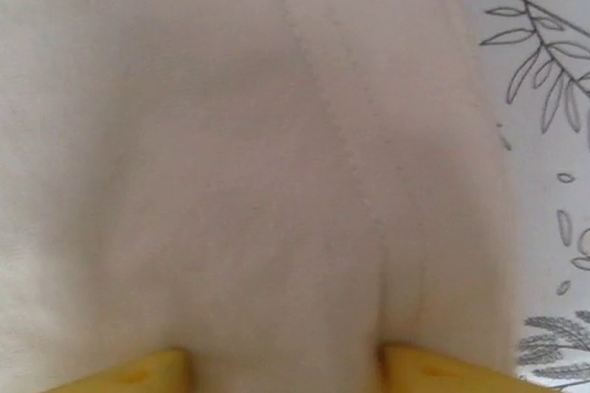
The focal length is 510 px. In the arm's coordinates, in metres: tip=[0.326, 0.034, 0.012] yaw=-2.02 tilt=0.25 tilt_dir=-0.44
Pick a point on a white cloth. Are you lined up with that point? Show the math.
White cloth: at (178, 111)
Where the gripper would land: (284, 366)
Error right in the picture ~ -0.018 m
Error up in the picture ~ 0.048 m
Picture right, in the arm's axes = (cos(yaw), sin(yaw)) = (cos(-2.02), sin(-2.02)) = (-0.434, -0.901)
Picture up, in the arm's axes = (-sin(yaw), cos(yaw)) = (0.901, -0.434)
Move = error right * picture right + error up * picture up = -0.018 * (-0.434, -0.901) + 0.048 * (0.901, -0.434) = (0.051, -0.005) m
New position = tip + move = (0.326, 0.034) + (0.051, -0.005) = (0.377, 0.029) m
Distance to move = sqrt(0.051**2 + (-0.005)**2) = 0.051 m
Lined up (within 0.02 m)? 0.051 >= 0.02, so no
